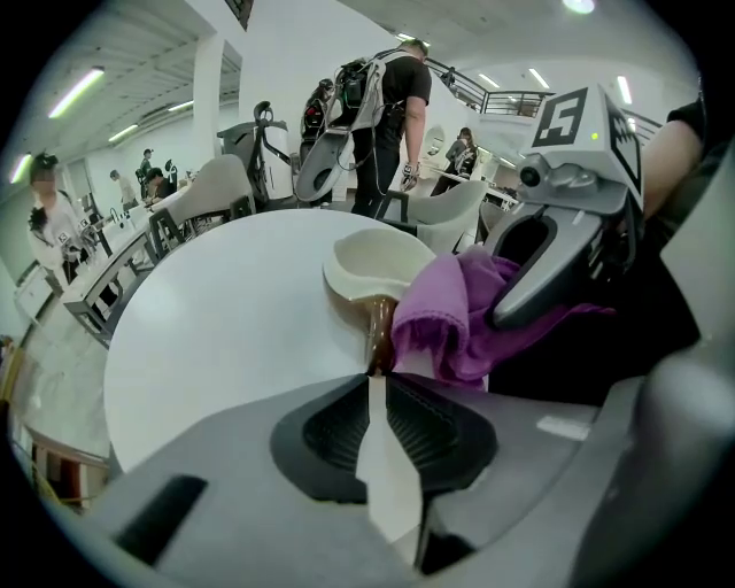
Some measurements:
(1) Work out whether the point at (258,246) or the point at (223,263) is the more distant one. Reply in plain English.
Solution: The point at (258,246) is the farther one.
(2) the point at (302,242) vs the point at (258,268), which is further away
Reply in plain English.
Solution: The point at (302,242) is the more distant one.
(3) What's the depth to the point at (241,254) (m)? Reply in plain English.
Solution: Depth: 0.242 m.
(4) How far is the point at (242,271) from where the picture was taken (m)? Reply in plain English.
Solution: I'd say 0.221 m.
